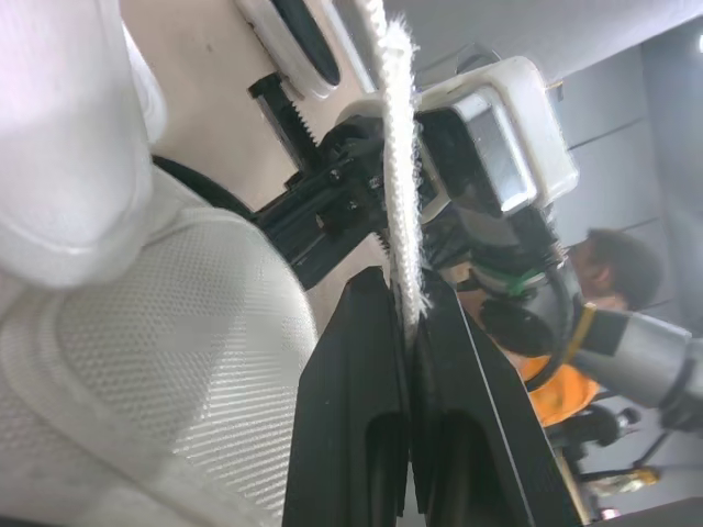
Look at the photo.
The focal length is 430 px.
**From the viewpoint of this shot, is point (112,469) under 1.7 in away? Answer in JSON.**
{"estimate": false}

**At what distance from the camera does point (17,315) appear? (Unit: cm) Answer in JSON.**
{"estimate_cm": 6.9}

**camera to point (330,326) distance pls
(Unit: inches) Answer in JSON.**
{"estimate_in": 2.8}

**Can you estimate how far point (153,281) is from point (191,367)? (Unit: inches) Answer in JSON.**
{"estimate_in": 0.8}

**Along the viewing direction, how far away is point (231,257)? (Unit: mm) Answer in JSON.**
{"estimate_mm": 125}

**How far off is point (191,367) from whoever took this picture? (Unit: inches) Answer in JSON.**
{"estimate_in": 3.6}

